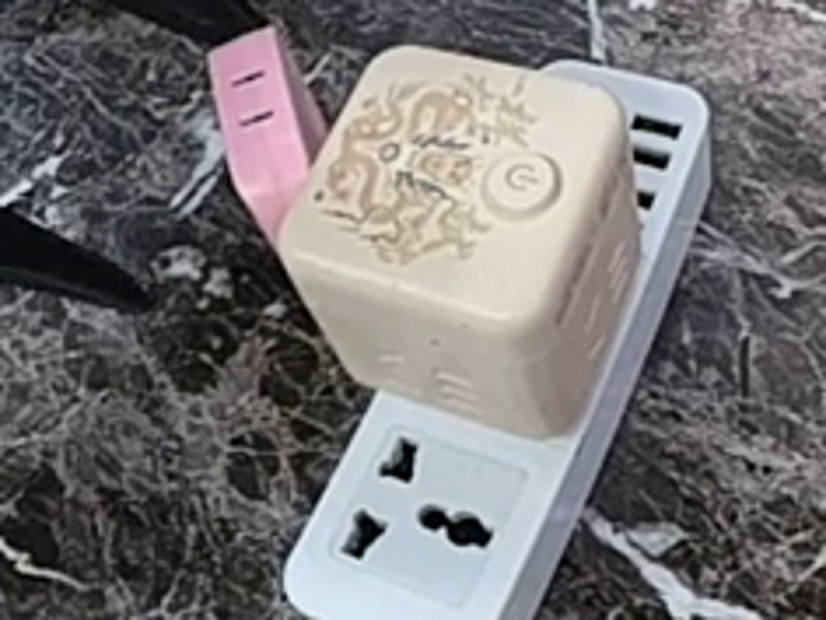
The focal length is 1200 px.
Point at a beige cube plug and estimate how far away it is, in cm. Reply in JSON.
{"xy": [463, 225], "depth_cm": 21.6}
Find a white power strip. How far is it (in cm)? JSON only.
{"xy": [425, 558], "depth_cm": 24.6}
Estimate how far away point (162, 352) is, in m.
0.33
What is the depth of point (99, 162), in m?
0.38
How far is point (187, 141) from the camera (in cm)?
37.6
